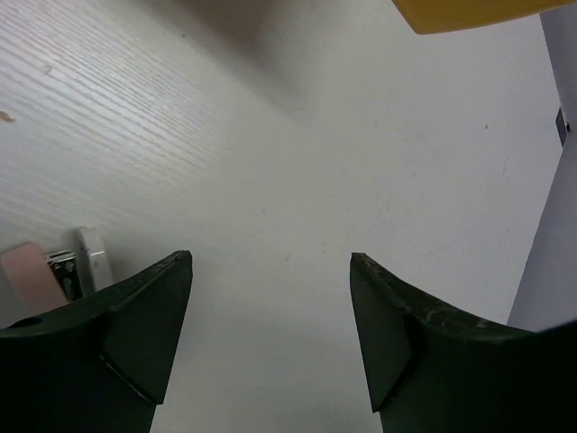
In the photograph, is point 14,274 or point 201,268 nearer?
point 14,274

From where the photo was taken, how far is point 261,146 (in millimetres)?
253

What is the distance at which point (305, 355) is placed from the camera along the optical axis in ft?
1.06

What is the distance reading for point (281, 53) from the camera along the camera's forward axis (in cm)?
25.1

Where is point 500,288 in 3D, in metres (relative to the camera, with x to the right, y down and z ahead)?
(0.404, 0.126, 0.646)

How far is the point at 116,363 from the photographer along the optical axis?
8.4 cm

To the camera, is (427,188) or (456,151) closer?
(427,188)

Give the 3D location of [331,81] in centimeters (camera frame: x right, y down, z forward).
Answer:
(4.0, -11.2, 28.5)

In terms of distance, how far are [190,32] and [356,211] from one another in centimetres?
20.6

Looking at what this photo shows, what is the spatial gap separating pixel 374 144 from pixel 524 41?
384 mm

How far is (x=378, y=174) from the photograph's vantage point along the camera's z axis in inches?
13.61

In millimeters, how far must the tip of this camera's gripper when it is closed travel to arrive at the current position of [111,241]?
104

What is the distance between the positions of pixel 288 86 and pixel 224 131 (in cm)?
6.4

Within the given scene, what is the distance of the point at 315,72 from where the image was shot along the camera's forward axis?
10.77 inches

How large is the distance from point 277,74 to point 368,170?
132 mm

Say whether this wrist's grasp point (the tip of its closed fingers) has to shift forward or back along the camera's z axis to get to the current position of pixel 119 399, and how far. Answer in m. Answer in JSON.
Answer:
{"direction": "back", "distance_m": 0.063}

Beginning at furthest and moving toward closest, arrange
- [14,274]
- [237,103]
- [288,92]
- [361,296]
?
1. [288,92]
2. [237,103]
3. [14,274]
4. [361,296]

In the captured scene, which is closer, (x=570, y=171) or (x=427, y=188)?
(x=427, y=188)

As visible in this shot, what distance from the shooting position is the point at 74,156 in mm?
180

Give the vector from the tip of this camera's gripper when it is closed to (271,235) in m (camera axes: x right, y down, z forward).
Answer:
(-0.002, -0.004, 0.124)

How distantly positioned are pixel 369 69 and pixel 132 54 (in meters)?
0.20

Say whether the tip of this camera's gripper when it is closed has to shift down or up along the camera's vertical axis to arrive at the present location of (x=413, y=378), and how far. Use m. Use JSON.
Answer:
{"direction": "down", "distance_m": 0.018}

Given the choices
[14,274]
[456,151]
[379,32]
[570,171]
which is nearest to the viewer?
[14,274]

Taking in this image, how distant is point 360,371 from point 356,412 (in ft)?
0.18

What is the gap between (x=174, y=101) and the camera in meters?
0.21

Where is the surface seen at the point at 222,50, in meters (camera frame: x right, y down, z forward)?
(-0.037, -0.106, 0.221)

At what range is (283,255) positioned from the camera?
0.28m
